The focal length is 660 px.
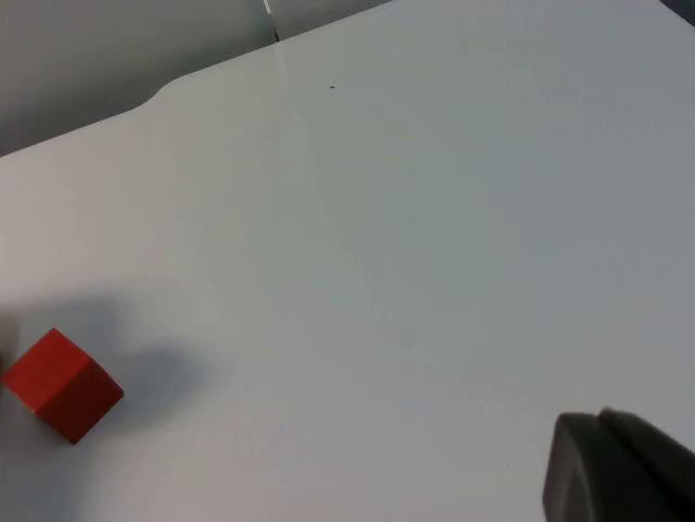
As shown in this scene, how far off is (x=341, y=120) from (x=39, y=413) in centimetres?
37.0

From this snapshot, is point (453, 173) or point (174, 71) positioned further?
point (174, 71)

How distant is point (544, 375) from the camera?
42.7 cm

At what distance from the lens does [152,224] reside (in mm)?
601

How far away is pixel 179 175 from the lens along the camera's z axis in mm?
637

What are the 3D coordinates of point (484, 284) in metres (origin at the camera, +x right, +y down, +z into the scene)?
(0.101, 0.003, 0.482)

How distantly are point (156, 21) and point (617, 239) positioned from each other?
0.534m

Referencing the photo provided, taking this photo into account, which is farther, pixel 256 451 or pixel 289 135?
pixel 289 135

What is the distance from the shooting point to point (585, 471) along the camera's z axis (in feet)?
0.325

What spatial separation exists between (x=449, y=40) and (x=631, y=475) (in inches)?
25.67

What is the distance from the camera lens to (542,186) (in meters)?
0.529

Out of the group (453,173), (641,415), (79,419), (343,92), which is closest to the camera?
(641,415)

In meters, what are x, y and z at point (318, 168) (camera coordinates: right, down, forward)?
(-0.025, -0.102, 0.602)

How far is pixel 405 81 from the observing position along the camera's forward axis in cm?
65.6

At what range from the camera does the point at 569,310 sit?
45.3cm

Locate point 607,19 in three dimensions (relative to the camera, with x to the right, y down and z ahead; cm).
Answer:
(25.3, -25.3, 64.8)

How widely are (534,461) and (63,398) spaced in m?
0.305

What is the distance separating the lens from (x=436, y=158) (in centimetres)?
57.6

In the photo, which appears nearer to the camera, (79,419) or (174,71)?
(79,419)

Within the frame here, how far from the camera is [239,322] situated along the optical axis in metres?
0.508

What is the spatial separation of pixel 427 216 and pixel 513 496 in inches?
9.22

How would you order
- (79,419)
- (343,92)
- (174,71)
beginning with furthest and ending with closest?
(174,71)
(343,92)
(79,419)

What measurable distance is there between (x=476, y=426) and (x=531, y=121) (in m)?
0.294
